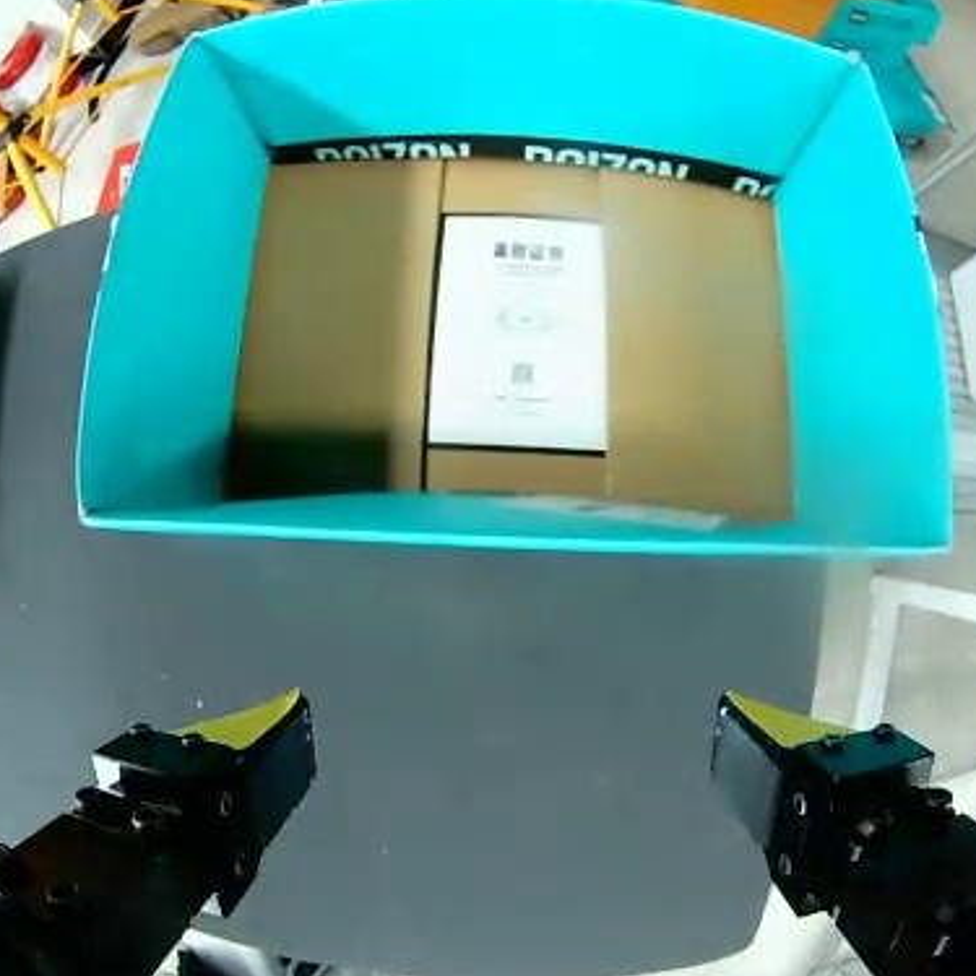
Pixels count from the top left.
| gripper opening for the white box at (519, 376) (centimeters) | 11 |
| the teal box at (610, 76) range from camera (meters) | 0.25 |
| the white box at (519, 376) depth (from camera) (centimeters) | 35 |
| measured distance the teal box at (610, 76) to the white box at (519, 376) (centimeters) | 20 |
